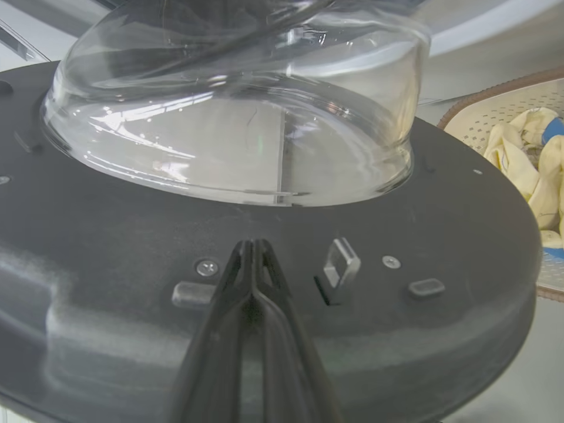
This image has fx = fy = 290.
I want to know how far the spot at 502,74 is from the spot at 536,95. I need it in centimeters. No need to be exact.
Approximately 4 centimeters.
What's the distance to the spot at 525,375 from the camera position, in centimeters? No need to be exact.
Close to 44 centimeters.
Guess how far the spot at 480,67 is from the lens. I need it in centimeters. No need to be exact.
Depth: 37 centimeters.
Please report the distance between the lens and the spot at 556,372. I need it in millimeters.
Estimated at 411 millimeters.
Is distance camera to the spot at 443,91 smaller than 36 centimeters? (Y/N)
N
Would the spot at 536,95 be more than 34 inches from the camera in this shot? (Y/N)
N
